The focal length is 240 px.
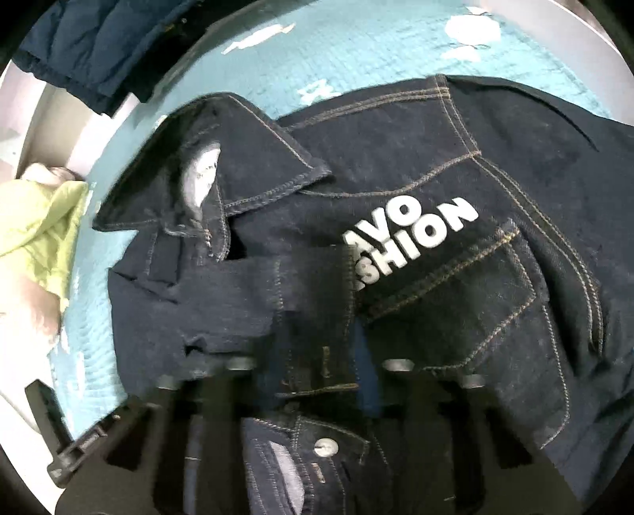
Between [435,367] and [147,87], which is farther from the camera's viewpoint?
[147,87]

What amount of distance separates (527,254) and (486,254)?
0.077ft

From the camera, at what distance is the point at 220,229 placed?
15.5 cm

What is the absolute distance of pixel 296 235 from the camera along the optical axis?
0.149m

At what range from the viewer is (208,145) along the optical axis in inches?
8.93

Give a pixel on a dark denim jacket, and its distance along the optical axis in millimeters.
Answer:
(455, 206), 114 millimeters

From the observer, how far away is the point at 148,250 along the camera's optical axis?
0.776 ft

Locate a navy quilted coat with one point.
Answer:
(103, 43)

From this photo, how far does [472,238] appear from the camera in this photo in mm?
103

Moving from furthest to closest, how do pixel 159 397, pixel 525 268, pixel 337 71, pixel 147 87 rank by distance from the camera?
pixel 147 87, pixel 337 71, pixel 525 268, pixel 159 397

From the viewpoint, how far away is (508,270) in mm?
92

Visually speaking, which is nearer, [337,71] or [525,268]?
[525,268]

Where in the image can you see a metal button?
[325,447]

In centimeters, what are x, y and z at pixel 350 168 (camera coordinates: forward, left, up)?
(15.3, -2.2, 5.9)

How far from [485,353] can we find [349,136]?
166mm

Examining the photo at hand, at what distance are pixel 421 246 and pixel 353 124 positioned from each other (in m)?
0.113

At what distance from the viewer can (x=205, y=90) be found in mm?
315

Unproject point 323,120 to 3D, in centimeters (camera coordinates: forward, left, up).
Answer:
(18.2, -0.5, 11.6)

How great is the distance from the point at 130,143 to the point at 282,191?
57.7 cm

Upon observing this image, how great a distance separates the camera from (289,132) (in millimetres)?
192
